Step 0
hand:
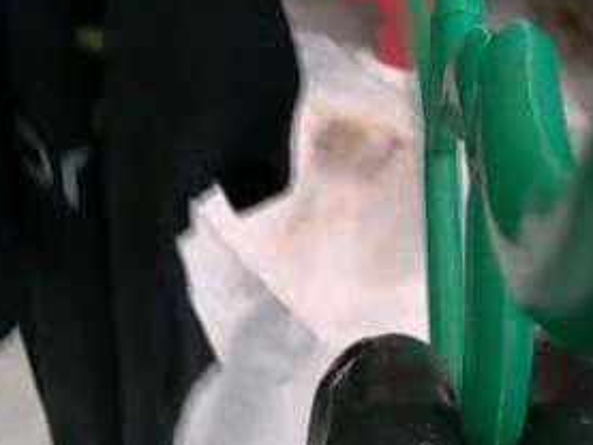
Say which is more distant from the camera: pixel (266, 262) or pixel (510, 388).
Pixel (266, 262)

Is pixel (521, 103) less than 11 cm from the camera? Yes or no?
Yes

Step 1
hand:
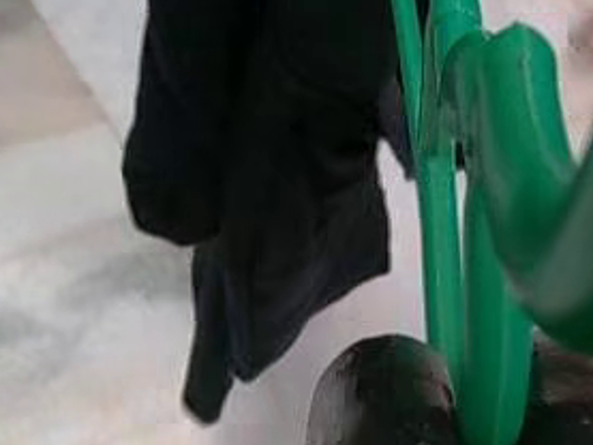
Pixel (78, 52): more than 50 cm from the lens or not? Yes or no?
Yes

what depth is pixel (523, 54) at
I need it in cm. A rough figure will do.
7 cm

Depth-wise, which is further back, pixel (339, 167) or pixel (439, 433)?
Pixel (339, 167)

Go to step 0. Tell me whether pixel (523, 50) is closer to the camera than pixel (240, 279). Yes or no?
Yes

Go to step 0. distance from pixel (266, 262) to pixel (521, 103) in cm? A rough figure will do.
93 cm

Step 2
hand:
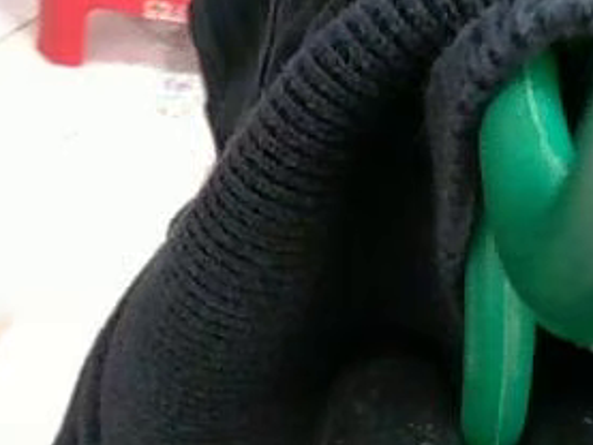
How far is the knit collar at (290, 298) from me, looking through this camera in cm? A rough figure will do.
8 cm

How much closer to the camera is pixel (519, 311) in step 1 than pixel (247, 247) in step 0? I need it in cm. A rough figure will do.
95 cm

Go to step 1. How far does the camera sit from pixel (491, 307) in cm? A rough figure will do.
7 cm

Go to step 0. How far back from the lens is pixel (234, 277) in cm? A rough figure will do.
99 cm

